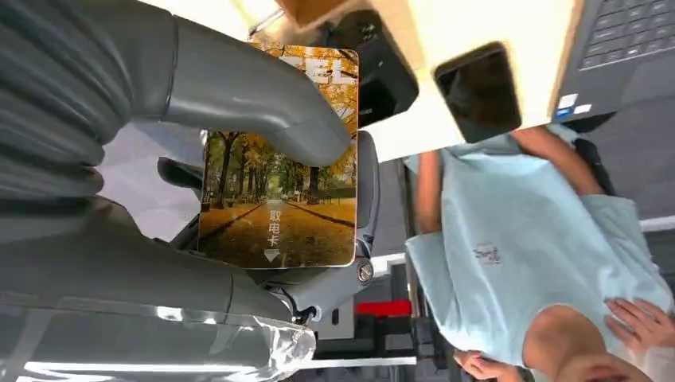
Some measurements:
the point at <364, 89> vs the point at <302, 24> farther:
The point at <364, 89>.
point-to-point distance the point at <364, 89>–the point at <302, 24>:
9.8 cm.
